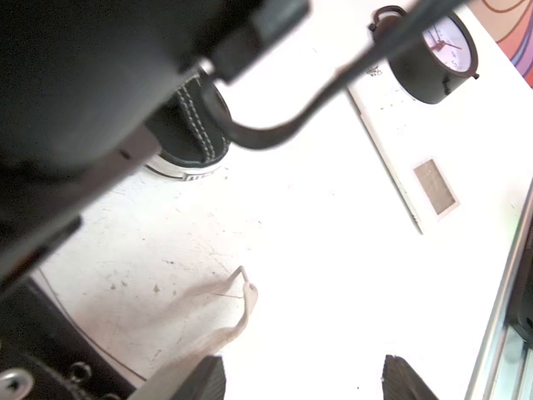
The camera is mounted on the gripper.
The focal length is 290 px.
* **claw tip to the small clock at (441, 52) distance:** 288 millimetres
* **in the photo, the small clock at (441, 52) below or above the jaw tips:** above
